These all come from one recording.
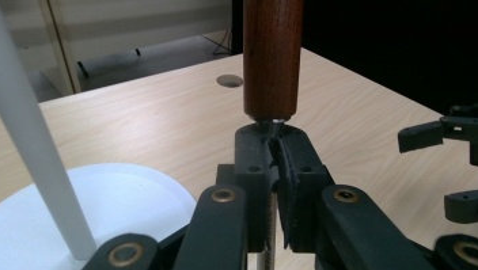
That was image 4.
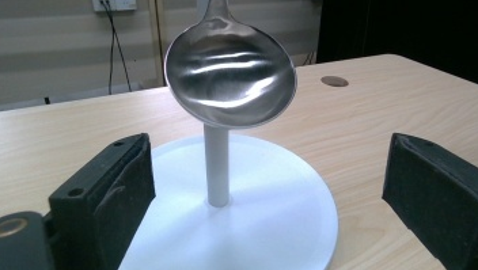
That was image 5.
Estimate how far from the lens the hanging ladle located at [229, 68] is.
15.1 cm
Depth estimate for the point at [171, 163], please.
30.4 cm
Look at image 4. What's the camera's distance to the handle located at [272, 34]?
9.0 cm
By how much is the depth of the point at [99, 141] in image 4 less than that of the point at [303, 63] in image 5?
169.7 cm
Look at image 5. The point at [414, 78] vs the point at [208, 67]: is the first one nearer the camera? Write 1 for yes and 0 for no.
0
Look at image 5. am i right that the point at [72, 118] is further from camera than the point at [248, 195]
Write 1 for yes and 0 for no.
1
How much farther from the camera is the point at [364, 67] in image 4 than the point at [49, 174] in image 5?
96.4 cm
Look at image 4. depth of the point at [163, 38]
165.4 cm
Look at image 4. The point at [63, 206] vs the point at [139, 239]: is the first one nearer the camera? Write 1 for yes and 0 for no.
0
